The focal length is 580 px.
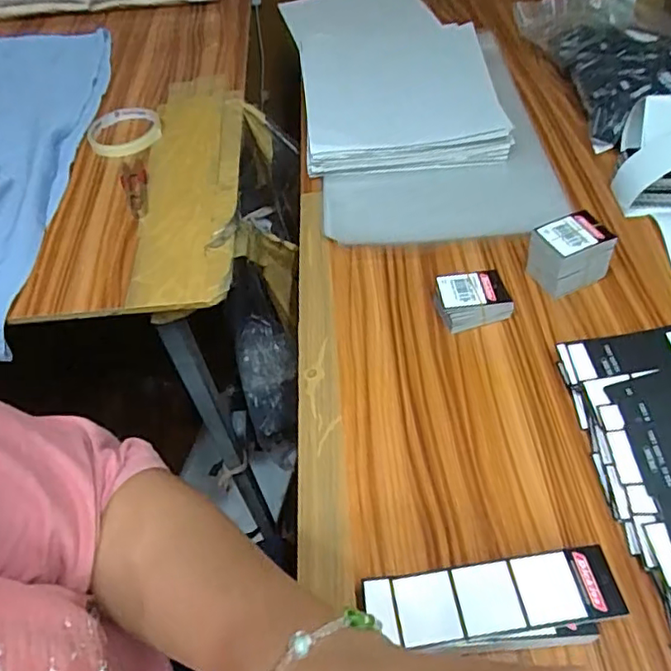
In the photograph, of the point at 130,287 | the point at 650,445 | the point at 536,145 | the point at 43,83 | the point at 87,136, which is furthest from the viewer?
the point at 43,83

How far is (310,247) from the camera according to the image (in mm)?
544

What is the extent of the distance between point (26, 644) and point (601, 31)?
73.3 centimetres

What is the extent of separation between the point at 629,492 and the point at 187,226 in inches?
17.31

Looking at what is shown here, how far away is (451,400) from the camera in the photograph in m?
0.421

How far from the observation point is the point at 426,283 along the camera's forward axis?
1.619ft

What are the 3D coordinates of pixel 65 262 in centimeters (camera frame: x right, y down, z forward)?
(-25.5, -6.9, 54.6)

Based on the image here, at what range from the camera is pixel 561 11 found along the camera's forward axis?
74.3 centimetres

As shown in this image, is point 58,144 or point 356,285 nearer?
point 356,285

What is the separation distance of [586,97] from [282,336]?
427 millimetres

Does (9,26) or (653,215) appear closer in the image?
(653,215)

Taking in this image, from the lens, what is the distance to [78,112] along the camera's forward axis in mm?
721

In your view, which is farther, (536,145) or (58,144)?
(58,144)

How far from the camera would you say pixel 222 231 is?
21.93 inches

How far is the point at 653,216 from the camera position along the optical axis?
53.7 cm

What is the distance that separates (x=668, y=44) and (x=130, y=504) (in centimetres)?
65.6

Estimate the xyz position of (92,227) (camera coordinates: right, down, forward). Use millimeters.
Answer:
(-246, -109, 583)

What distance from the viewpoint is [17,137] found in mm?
834

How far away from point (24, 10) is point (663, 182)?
0.999 m

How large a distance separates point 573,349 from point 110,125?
58.2 cm

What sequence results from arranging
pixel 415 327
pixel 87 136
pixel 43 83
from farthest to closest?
pixel 43 83, pixel 87 136, pixel 415 327

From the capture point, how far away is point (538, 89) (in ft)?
2.320

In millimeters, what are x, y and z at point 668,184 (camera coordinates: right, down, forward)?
(299, -136, 520)
